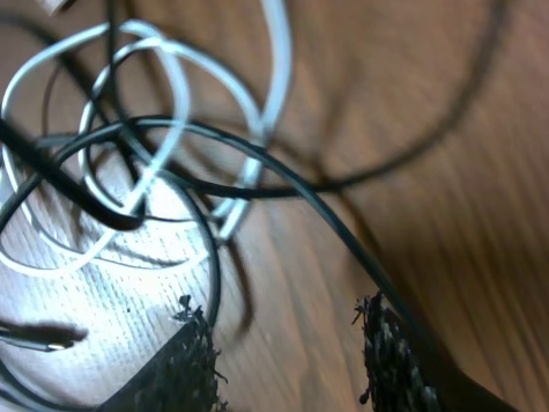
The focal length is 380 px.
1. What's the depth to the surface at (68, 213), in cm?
The distance from the camera to the surface at (68, 213) is 17.0 centimeters.
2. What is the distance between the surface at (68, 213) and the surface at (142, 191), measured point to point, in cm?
The distance from the surface at (68, 213) to the surface at (142, 191) is 3.9 centimeters.
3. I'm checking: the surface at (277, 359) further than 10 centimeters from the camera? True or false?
True
